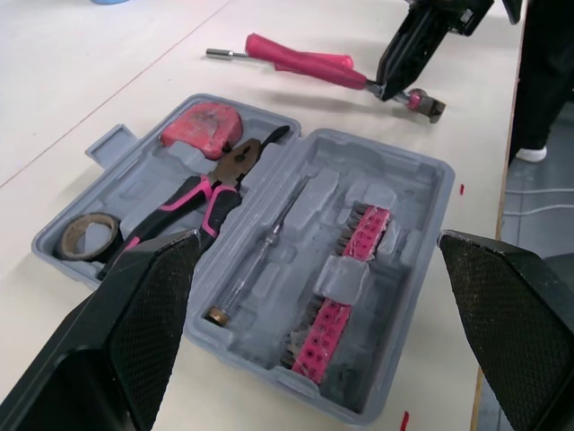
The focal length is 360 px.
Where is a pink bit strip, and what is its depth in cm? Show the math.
Pixel: (326, 332)
Edges: (305, 375), (339, 304)
Size in the image = √((339 - 305)² + (375 - 304)²) = 79 px
Real size ≈ 4.4 cm
Distance from the camera = focal length × real size / size in the image = 360 × 4.4 / 79 = 20.1 cm
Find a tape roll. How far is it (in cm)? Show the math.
Pixel: (65, 250)
Edges: (61, 235), (123, 239)
Size in the image = √((123 - 61)² + (239 - 235)²) = 62 px
Real size ≈ 4.4 cm
Distance from the camera = focal length × real size / size in the image = 360 × 4.4 / 62 = 25.5 cm
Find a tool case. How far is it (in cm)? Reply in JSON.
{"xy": [347, 171], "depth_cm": 28.3}
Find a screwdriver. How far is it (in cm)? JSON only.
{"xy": [220, 312], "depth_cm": 21.3}
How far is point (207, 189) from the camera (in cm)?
27.0
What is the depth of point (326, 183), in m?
0.271
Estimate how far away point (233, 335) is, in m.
0.202
